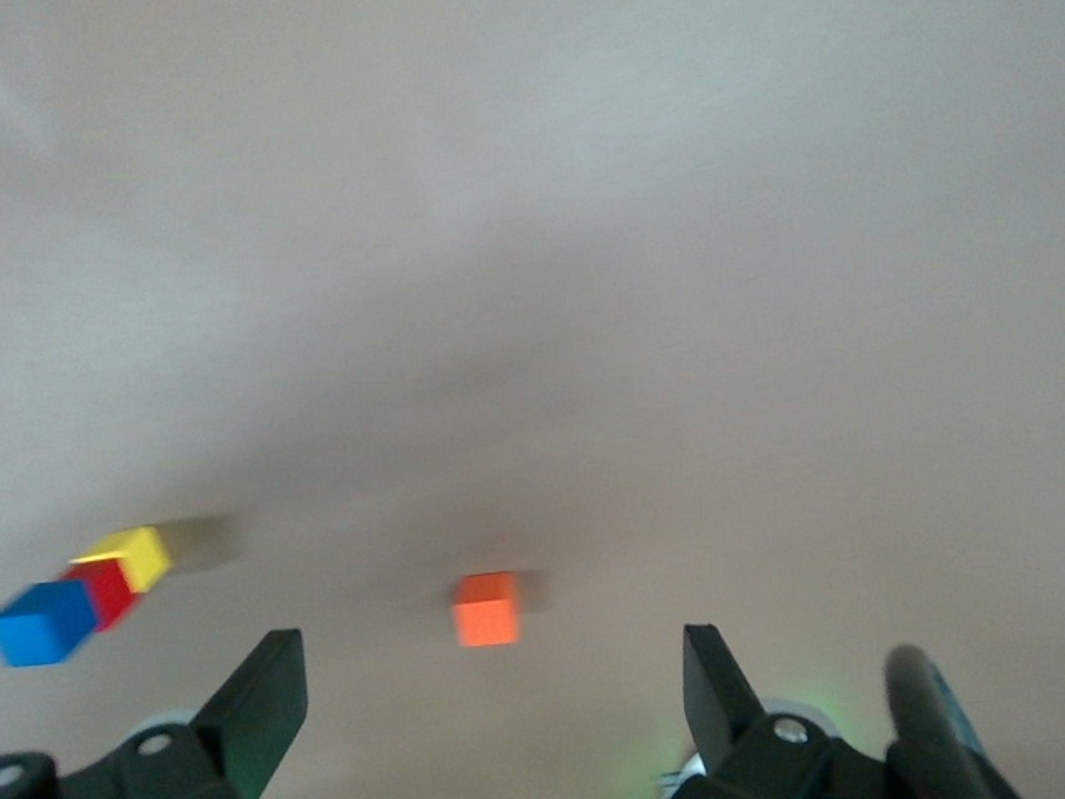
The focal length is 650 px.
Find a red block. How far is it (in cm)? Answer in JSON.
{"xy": [112, 598], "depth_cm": 58.7}
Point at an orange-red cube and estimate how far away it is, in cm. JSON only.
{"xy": [486, 598], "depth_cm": 62.6}
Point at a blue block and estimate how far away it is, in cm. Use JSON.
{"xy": [50, 620], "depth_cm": 52.4}
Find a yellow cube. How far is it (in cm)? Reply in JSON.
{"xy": [138, 550], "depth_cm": 63.0}
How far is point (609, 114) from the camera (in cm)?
51.8
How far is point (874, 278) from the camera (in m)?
0.552
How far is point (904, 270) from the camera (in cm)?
54.9
